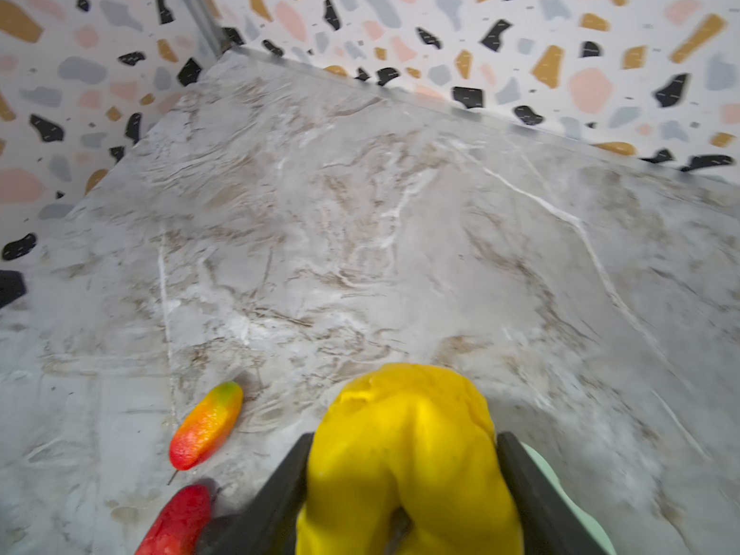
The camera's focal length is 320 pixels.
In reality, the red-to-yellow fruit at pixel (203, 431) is 43 mm wide.
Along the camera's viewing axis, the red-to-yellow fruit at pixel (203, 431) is 310 mm out.
